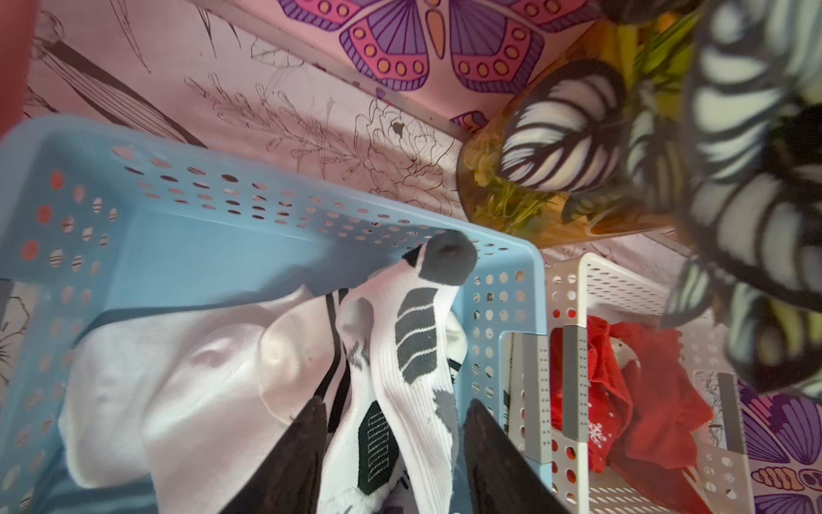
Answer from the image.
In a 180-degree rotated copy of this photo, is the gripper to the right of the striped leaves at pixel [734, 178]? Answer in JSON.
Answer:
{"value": "yes"}
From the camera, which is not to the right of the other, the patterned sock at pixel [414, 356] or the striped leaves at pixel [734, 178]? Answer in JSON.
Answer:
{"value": "the patterned sock"}
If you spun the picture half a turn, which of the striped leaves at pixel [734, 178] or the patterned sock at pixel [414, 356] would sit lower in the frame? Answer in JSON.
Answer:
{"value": "the striped leaves"}
